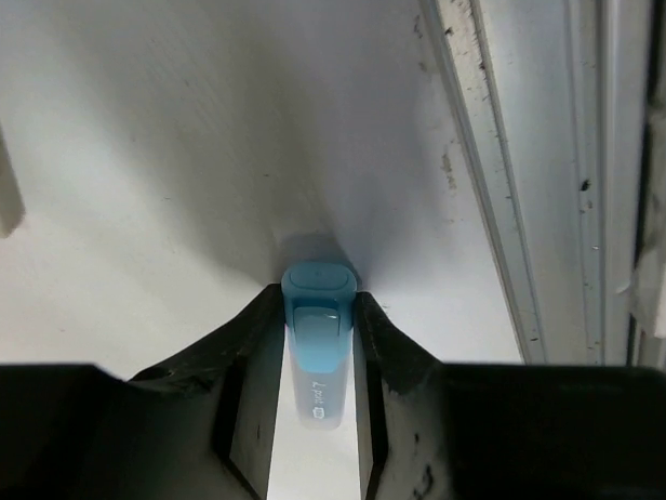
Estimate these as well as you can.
- the point at (664,308) depth (from camera): 157 mm
- the point at (398,332) depth (from camera): 101 mm
- the point at (57,43) depth (from camera): 90 mm
- the point at (427,303) depth (from camera): 161 mm
- the point at (624,103) depth (from camera): 104 mm
- the point at (583,146) depth (from camera): 112 mm
- depth of the point at (296,115): 103 mm
